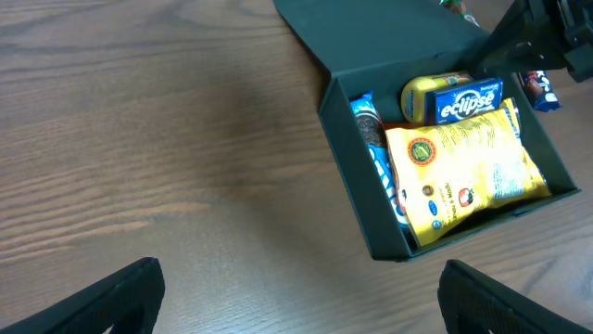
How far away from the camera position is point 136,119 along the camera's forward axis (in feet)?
1.100

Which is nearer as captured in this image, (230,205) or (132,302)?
(132,302)

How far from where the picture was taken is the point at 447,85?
0.330m

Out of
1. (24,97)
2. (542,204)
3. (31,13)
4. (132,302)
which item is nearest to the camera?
(132,302)

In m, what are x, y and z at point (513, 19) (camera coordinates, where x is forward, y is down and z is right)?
(0.272, -0.135, 0.196)

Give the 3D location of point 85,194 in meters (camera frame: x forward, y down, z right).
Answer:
(0.306, 0.027, -0.219)

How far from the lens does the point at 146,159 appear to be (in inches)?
12.77

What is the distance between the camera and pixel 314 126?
36.2 cm

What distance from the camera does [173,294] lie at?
0.954 ft

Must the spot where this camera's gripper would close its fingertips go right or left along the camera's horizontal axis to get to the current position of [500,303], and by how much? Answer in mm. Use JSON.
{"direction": "right", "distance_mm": 46}

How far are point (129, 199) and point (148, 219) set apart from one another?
3.0cm

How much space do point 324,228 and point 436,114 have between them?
0.166 metres

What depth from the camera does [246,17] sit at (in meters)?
0.395

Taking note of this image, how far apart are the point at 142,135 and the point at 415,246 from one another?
1.006 ft

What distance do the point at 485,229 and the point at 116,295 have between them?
28.4cm

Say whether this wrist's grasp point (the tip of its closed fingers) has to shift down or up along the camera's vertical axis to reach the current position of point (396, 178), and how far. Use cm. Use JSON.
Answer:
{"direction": "up", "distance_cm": 2.4}

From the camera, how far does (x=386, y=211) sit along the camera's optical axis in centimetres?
27.0

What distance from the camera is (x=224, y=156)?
33.6 cm

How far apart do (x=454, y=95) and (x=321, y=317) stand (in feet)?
0.854

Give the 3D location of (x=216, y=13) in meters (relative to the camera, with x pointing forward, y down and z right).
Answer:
(0.390, -0.201, -0.108)

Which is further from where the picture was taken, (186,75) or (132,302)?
(186,75)

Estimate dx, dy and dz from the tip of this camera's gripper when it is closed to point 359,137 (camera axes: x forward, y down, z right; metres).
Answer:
(0.186, -0.062, 0.058)

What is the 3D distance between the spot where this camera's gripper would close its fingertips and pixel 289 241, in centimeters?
22.9

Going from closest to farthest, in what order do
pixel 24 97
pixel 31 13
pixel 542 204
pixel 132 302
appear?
pixel 132 302 → pixel 542 204 → pixel 24 97 → pixel 31 13

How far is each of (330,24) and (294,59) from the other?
60mm

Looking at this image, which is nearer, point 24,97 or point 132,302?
point 132,302

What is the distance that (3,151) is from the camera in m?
0.307
